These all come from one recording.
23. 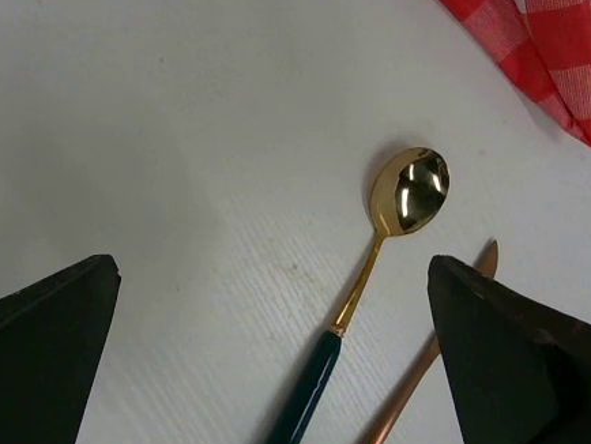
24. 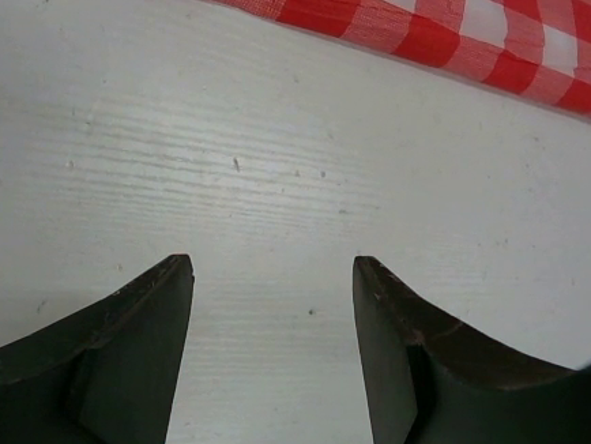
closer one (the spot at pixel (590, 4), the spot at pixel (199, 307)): the spot at pixel (199, 307)
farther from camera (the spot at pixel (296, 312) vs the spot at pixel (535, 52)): the spot at pixel (535, 52)
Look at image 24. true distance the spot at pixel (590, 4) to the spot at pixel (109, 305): 35.8cm
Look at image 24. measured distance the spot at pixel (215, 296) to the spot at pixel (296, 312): 3.9cm
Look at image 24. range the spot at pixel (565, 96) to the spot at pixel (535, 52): 4.3cm
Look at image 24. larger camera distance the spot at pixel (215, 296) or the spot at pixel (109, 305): the spot at pixel (215, 296)
